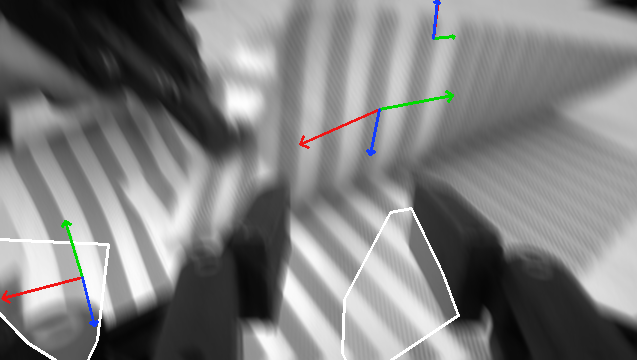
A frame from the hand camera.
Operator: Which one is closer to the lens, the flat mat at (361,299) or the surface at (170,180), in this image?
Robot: the flat mat at (361,299)
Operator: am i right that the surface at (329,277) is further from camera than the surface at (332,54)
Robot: yes
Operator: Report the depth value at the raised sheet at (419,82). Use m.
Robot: around 0.179 meters
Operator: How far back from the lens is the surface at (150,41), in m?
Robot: around 0.177 meters
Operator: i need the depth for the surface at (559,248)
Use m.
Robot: around 0.188 meters
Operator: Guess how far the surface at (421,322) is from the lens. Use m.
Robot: around 0.168 meters
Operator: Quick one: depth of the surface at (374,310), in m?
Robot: around 0.174 meters
